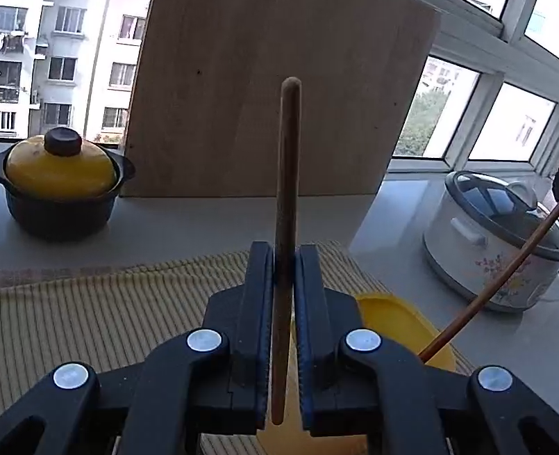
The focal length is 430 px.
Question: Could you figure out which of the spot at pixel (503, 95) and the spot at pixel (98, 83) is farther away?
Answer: the spot at pixel (503, 95)

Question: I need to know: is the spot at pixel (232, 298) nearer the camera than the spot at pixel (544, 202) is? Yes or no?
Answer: yes

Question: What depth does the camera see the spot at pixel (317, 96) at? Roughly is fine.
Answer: roughly 69 cm

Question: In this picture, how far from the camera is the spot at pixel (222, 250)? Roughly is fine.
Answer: roughly 60 cm

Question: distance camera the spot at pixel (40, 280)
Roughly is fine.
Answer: roughly 43 cm

